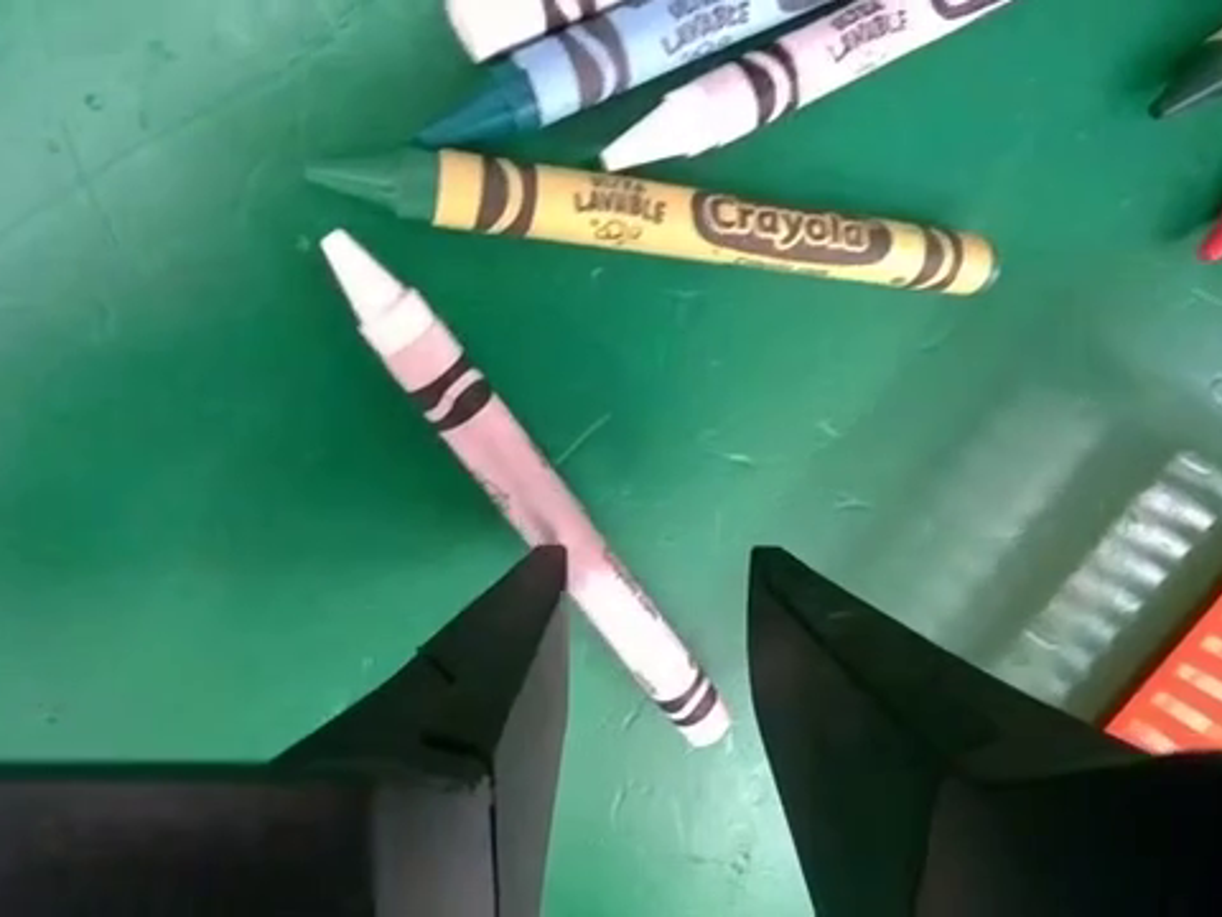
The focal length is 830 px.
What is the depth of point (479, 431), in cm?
10.6
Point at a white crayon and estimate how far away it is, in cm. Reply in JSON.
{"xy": [406, 332], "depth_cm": 10.0}
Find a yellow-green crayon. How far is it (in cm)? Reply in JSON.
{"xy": [456, 189], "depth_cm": 9.4}
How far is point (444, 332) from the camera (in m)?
0.102
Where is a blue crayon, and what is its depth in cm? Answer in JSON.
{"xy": [619, 49], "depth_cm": 9.3}
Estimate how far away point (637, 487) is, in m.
0.120
